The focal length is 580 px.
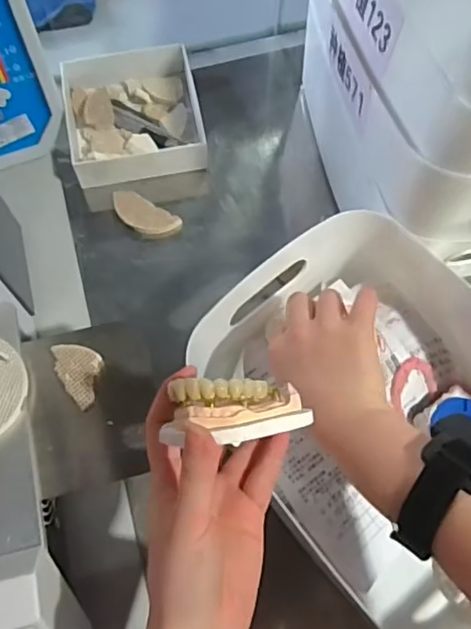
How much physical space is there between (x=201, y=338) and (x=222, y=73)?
1.218 feet

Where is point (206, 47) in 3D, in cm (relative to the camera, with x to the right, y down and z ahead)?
(-3.4, -30.7, 66.1)

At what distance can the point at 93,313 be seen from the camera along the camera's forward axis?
0.533m

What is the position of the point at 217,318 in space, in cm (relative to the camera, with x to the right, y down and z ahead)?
(-1.4, 0.3, 42.5)

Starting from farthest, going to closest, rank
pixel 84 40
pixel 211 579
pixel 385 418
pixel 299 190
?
pixel 84 40 → pixel 299 190 → pixel 385 418 → pixel 211 579

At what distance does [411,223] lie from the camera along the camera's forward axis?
43.5 cm

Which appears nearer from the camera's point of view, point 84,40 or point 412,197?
point 412,197

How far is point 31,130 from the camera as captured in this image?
58.1cm

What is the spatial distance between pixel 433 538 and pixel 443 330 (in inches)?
8.20

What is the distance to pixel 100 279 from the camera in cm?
55.1

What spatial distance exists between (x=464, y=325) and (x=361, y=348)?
0.124 m

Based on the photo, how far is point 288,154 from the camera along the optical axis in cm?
59.7

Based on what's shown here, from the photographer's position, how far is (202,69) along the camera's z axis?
2.114 ft

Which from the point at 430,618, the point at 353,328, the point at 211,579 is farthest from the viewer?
the point at 430,618

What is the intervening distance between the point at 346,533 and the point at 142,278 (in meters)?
0.285

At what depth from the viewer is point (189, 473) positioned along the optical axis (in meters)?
0.275

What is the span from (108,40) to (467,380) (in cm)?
53.1

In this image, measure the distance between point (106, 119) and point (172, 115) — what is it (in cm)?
6.9

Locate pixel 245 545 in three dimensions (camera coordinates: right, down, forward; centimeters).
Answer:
(0.5, 12.5, 31.8)

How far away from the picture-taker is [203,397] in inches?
11.51

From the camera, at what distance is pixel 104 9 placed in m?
0.678

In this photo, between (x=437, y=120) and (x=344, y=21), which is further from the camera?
(x=344, y=21)
